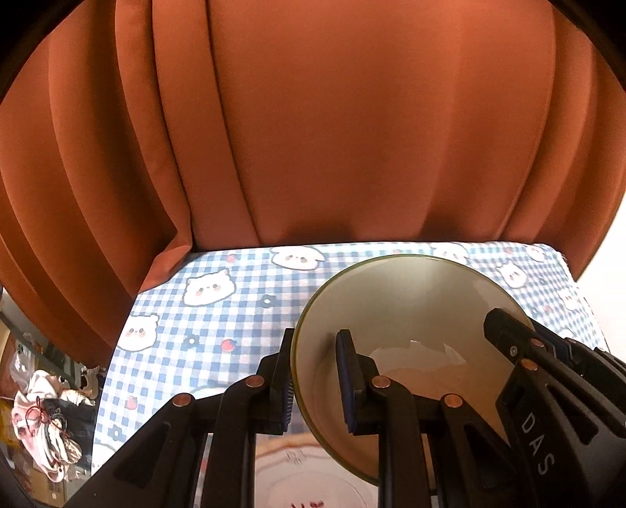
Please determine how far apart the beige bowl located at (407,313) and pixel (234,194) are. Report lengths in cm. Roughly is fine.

34 centimeters.

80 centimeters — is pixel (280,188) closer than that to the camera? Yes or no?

Yes.

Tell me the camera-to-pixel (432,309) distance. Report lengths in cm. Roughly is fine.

14 centimeters.

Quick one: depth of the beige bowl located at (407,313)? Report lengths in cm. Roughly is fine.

14 centimeters.

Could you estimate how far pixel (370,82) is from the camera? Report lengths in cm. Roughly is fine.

25 centimeters.

